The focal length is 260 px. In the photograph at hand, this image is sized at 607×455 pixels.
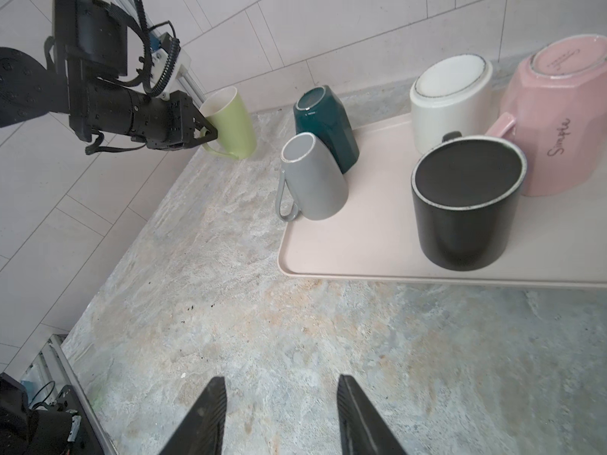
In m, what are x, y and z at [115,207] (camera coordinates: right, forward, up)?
(-0.539, 0.688, 0.053)

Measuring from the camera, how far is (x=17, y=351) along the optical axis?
546mm

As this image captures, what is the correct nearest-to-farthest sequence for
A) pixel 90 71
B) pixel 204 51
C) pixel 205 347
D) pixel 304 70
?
pixel 90 71 → pixel 205 347 → pixel 304 70 → pixel 204 51

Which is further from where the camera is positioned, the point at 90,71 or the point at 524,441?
the point at 90,71

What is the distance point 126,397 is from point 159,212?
1.469 feet

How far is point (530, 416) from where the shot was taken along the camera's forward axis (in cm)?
21.0

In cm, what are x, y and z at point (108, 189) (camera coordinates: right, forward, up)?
(-54.6, 67.2, 9.8)

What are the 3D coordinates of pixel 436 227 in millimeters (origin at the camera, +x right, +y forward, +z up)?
(123, 252, -1)

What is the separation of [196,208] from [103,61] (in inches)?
13.83

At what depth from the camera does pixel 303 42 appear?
543mm

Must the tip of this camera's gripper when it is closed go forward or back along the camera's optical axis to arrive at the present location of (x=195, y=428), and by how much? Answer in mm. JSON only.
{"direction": "back", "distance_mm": 29}

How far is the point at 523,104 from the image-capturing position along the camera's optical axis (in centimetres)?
24.9

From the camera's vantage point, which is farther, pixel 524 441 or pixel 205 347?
pixel 205 347

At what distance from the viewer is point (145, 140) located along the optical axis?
0.370 metres

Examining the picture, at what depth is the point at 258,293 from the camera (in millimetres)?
391

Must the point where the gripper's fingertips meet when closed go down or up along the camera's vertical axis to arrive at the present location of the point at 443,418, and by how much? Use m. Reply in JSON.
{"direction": "down", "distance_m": 0.102}

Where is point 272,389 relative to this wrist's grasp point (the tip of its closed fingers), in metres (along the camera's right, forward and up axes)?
(-0.030, 0.209, -0.130)

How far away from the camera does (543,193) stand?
0.294m

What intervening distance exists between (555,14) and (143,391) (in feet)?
2.594

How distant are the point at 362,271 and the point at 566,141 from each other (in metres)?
0.217

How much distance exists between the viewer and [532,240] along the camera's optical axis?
0.277m

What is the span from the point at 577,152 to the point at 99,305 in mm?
856

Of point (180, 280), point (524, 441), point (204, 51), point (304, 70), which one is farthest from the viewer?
point (204, 51)

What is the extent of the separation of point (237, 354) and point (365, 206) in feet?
0.898

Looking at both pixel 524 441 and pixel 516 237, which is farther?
pixel 516 237

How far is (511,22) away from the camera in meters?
0.413

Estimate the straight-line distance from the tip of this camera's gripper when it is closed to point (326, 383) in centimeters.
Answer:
22.1
